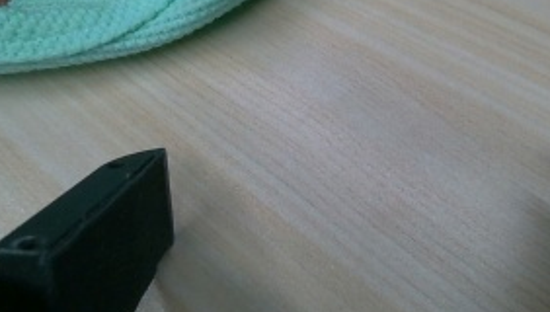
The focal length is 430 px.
Of the surface at 172,268 and the surface at 32,36, the more remote from the camera is the surface at 32,36.
The distance from the camera to the surface at 424,28 is twelve centimetres.
When the surface at 123,30 and the surface at 139,262 are compared by distance to the camera, the closer is the surface at 139,262.
The range from the camera to the surface at 494,30 is twelve centimetres.
The photo places the surface at 22,77 at a depth of thirteen centimetres.
